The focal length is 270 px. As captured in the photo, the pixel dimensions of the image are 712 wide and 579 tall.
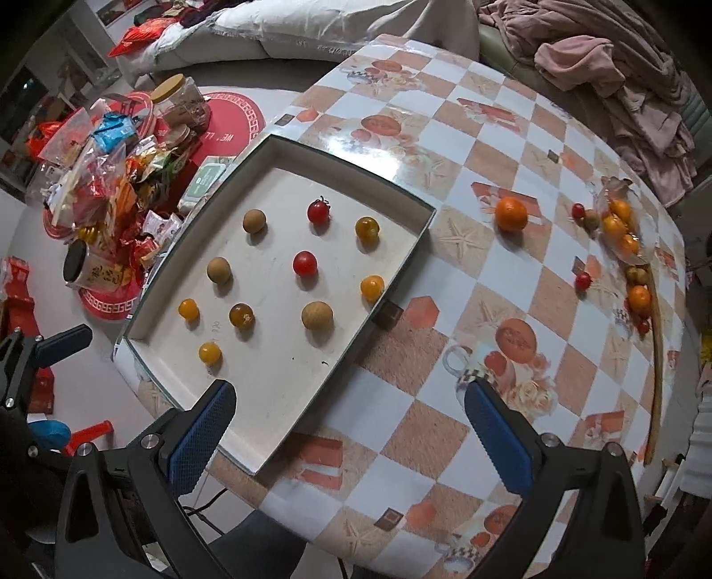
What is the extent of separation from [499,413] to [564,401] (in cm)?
23.6

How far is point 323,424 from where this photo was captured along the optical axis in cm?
23.6

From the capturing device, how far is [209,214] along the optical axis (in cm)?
26.5

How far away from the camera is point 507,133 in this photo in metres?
0.287

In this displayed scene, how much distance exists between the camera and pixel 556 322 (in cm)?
23.5

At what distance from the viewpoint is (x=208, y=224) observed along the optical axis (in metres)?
0.271

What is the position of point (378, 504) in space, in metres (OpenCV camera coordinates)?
(0.028, 0.194, 0.214)

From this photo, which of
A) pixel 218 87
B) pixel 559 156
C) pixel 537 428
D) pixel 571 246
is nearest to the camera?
pixel 537 428

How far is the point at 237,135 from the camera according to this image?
56.2cm

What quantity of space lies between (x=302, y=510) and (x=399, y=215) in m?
0.316

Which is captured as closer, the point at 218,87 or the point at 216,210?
the point at 216,210

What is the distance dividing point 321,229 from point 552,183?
12.38 inches

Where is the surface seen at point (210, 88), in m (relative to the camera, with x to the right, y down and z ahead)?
(-0.845, -1.315, 1.116)

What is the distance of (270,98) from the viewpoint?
103.8 cm

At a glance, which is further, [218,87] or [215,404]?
[218,87]

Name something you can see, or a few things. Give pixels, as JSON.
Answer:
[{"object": "wooden stick", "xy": [657, 355]}, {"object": "white tray", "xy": [263, 454]}]

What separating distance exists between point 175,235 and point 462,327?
35.3 cm

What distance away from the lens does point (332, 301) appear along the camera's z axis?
0.253 meters
